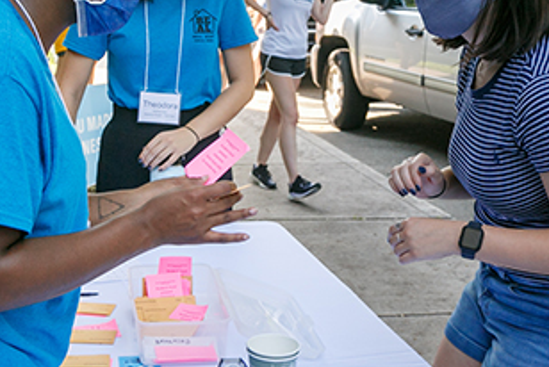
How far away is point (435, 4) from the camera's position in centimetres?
195

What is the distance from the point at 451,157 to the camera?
2153 millimetres

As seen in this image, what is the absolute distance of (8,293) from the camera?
1271 millimetres

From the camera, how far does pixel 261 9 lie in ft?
23.6

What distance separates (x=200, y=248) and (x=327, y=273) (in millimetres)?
482

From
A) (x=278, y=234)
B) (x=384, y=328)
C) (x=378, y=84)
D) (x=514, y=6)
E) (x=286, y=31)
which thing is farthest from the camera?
(x=378, y=84)

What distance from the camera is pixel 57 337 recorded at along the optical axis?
1481 millimetres

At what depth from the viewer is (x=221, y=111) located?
306cm

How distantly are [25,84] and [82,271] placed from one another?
0.30 metres

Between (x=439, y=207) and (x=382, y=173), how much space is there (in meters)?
1.09

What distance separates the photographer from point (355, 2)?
356 inches

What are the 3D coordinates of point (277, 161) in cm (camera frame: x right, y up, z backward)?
(2, 20, -781)

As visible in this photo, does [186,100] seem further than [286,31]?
No

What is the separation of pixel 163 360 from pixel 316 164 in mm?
5712

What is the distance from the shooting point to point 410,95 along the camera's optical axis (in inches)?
309

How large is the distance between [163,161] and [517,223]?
3.99 ft

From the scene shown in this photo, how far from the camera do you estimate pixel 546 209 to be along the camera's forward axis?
1.87 m

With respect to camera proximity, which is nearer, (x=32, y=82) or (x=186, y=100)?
(x=32, y=82)

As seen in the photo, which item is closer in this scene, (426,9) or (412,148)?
(426,9)

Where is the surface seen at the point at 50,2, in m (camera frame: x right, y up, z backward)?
(-0.39, 0.32, -1.48)

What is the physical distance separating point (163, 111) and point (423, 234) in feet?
4.79

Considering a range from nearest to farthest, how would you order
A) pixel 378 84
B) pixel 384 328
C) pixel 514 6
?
1. pixel 514 6
2. pixel 384 328
3. pixel 378 84

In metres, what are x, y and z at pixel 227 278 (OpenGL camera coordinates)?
(-0.13, -0.27, -2.38)
